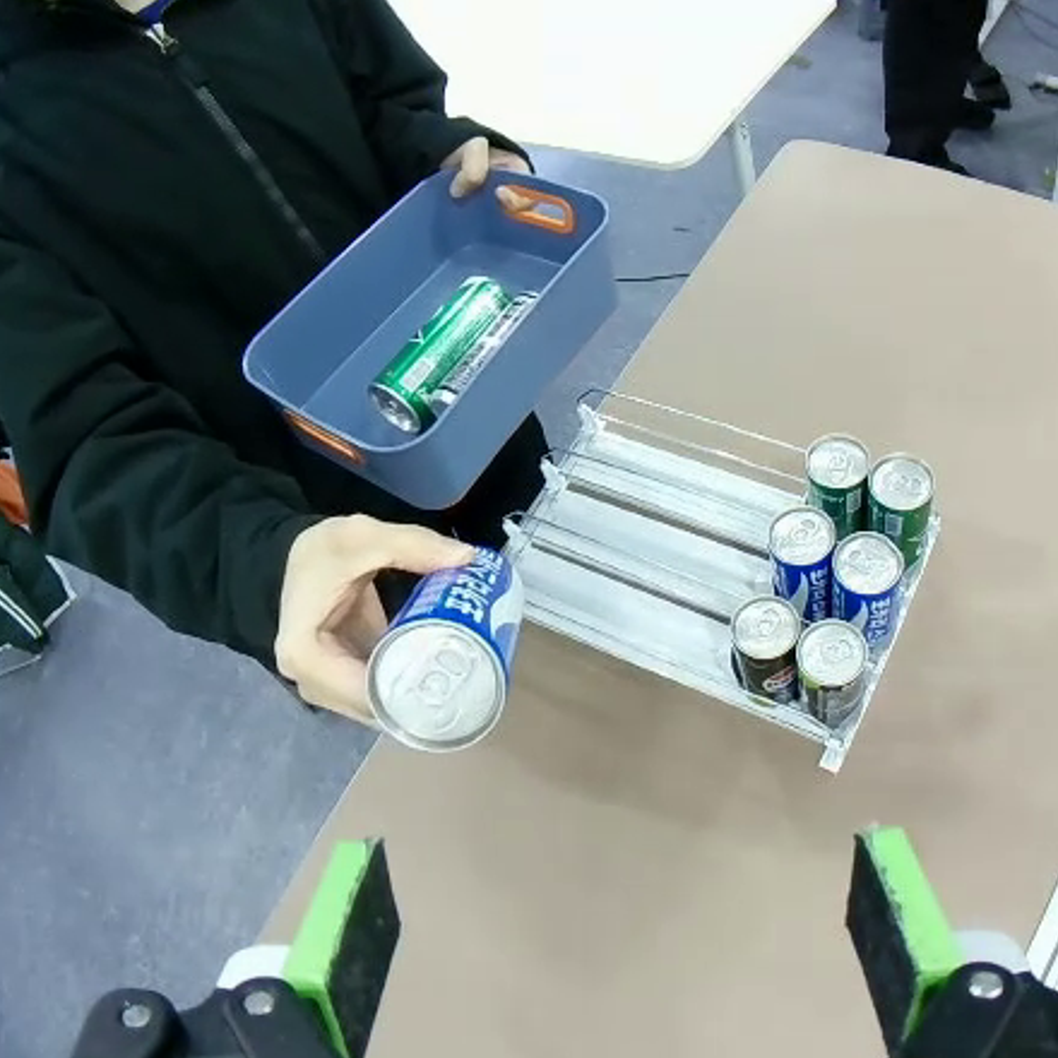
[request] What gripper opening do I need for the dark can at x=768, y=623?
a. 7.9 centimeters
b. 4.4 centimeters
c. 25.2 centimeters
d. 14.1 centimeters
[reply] b. 4.4 centimeters
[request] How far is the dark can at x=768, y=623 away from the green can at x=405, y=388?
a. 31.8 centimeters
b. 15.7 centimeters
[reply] a. 31.8 centimeters
